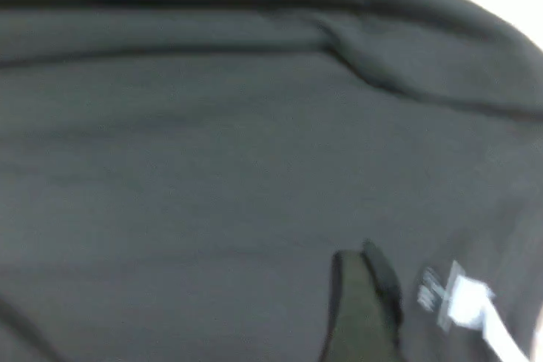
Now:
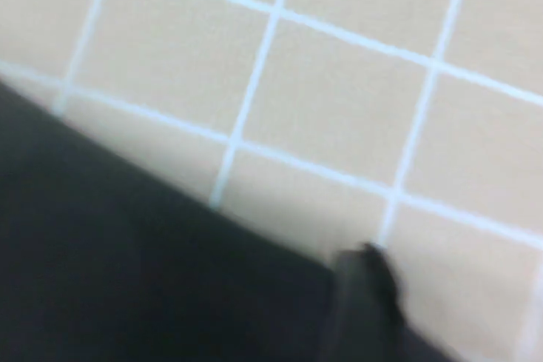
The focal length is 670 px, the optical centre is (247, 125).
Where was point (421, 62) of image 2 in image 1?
out of view
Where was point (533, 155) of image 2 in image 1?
out of view
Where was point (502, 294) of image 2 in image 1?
out of view
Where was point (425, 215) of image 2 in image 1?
out of view
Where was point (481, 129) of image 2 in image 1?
out of view
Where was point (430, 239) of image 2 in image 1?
out of view
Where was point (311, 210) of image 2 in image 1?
out of view
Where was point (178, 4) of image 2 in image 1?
out of view
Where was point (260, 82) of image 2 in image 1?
out of view
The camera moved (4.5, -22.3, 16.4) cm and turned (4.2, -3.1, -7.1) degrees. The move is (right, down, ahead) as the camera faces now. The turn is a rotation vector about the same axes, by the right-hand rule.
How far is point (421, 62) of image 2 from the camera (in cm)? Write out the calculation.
In image 1: out of view, so can't triangulate
Depth ≈ 17.9 cm
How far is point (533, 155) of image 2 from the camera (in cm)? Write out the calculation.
In image 1: out of view, so can't triangulate
Depth ≈ 18.1 cm
